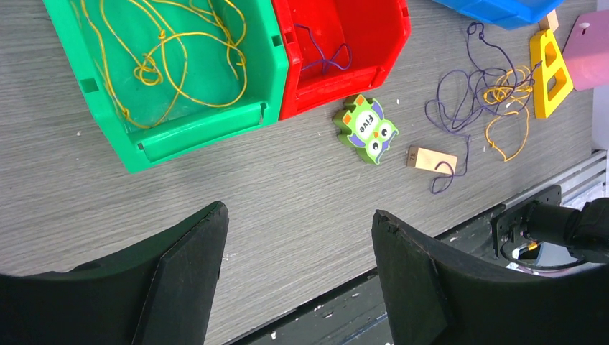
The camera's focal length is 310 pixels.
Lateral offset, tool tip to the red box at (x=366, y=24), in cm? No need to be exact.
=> 6 centimetres right.
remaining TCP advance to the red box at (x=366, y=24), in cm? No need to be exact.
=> 21 centimetres.
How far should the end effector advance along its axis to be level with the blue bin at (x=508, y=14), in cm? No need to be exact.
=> 29 centimetres.
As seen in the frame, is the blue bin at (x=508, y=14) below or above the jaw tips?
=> Above.
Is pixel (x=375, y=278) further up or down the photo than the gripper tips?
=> Down.
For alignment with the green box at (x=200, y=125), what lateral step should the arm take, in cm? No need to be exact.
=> 7 centimetres left.
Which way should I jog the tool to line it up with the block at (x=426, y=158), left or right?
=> Right.
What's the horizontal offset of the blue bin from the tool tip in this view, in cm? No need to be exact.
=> 25 centimetres right.
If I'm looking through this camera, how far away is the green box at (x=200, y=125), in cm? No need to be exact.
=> 22 centimetres.
